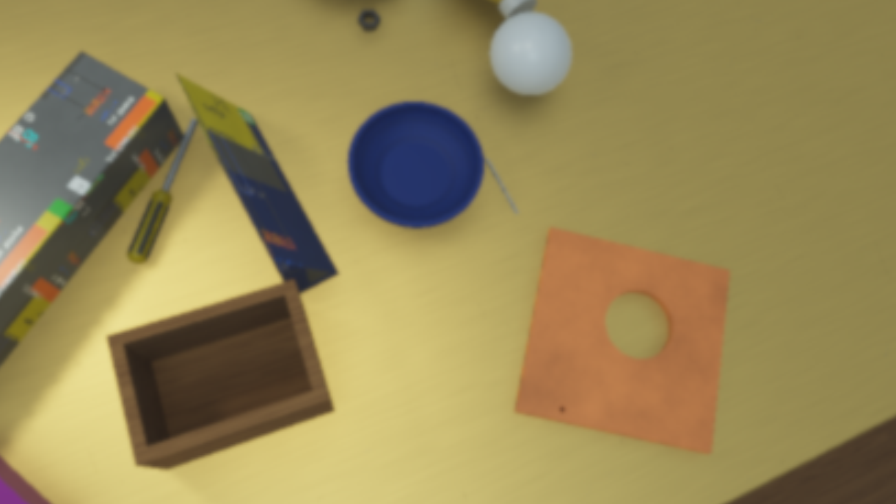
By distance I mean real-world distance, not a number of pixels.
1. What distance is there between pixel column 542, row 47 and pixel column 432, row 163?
0.126 metres
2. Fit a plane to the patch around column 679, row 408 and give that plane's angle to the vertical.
90°
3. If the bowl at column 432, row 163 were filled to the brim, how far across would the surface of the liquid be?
0.096 metres
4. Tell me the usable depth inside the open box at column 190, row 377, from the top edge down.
0.068 metres
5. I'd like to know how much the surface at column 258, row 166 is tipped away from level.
69°
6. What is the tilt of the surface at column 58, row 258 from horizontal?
90°
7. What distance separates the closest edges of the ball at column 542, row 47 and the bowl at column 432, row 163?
0.048 metres
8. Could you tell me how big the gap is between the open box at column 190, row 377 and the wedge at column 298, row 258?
0.007 metres
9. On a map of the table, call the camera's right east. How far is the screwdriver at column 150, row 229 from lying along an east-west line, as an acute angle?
76°
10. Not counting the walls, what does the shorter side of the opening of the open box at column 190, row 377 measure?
0.064 metres
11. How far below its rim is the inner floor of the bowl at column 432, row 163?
0.023 metres
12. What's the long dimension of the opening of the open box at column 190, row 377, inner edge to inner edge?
0.098 metres
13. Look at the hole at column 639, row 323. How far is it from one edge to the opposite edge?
0.054 metres
